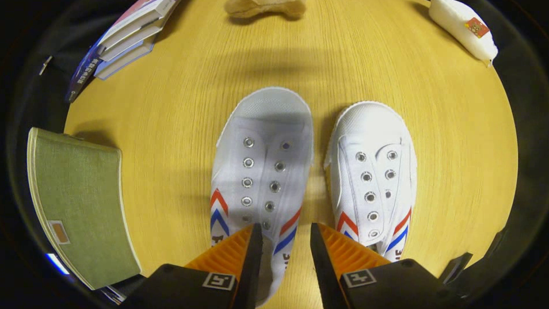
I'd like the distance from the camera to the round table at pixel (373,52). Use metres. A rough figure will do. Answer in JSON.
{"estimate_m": 0.19}
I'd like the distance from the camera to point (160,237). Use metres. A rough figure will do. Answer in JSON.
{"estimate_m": 0.21}
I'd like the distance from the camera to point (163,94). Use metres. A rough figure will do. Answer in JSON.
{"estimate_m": 0.23}
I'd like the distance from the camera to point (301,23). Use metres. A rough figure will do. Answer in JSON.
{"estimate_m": 0.21}
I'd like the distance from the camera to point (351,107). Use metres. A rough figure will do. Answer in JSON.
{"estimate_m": 0.15}
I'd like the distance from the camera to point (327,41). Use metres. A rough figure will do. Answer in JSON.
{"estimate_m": 0.20}
